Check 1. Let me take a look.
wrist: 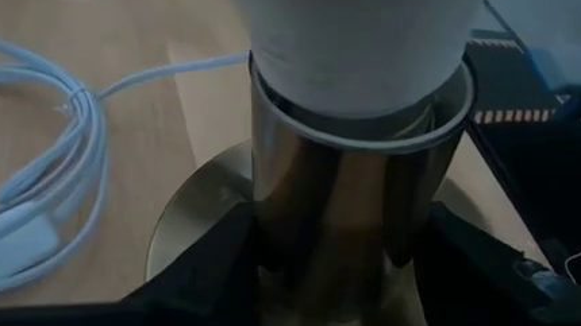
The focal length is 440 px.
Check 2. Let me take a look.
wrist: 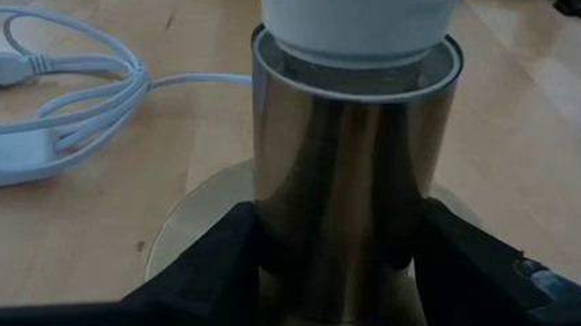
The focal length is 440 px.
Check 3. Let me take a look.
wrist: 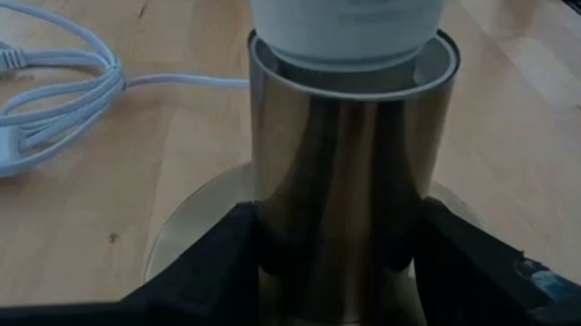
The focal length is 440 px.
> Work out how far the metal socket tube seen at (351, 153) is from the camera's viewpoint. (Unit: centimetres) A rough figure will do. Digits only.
7
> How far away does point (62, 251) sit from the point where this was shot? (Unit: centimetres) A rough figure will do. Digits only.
20
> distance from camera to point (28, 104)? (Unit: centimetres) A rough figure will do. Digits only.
27
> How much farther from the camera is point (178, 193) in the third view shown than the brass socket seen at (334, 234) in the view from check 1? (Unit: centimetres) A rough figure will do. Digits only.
15
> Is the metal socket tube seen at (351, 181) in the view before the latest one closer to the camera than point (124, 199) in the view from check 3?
Yes.
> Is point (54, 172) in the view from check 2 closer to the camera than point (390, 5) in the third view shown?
No.
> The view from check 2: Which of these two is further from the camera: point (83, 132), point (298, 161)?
point (83, 132)
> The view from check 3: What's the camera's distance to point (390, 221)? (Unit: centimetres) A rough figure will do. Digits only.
8
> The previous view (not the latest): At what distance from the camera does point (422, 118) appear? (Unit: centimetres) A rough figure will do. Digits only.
7
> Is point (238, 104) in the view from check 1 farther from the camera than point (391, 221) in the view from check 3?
Yes.
